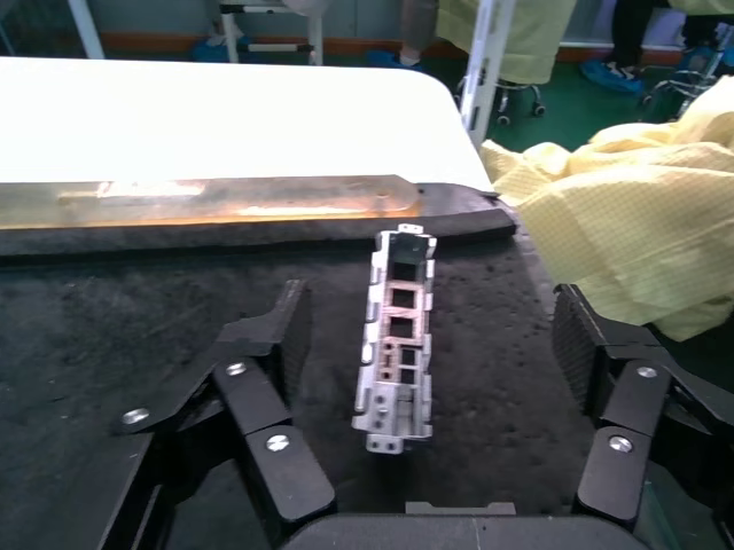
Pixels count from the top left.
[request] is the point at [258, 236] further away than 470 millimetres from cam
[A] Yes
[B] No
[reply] [B] No
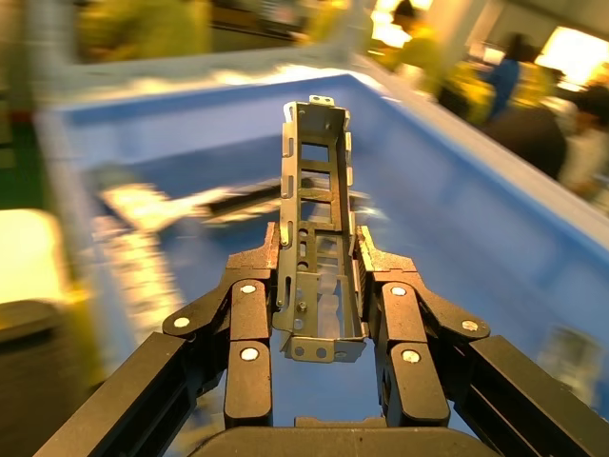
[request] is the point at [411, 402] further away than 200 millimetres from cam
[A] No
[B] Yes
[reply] [A] No
